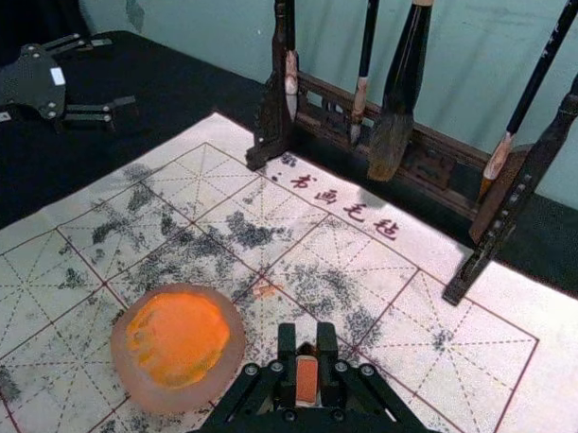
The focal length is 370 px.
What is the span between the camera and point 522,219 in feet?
1.20

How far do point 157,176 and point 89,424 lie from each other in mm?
260

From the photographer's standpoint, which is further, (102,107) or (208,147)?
(208,147)

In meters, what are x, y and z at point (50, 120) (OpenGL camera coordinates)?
(-0.199, 0.080, -0.308)

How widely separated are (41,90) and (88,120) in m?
0.05

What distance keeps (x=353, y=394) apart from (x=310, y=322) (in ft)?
0.55

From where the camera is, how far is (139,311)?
11.56 inches

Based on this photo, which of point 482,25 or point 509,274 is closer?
point 509,274

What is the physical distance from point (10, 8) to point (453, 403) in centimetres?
101.5

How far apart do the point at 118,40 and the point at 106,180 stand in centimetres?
43.3

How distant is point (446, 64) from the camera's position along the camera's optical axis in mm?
384

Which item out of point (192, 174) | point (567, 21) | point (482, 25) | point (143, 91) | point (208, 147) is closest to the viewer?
point (567, 21)

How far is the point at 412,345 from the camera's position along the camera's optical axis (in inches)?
11.09

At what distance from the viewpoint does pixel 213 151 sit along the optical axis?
1.503 ft

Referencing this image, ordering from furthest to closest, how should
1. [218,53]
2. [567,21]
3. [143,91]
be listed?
[218,53]
[143,91]
[567,21]

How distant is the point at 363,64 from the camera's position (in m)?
0.29

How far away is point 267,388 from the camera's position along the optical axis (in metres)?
0.14

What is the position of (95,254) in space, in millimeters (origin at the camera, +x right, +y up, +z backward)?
(-184, -36, -351)

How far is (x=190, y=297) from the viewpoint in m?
0.30

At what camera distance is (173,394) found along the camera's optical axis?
9.83 inches

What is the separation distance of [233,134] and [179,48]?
0.30 m

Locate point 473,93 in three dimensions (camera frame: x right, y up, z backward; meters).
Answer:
(0.190, 0.127, -0.380)

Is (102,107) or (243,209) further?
(243,209)
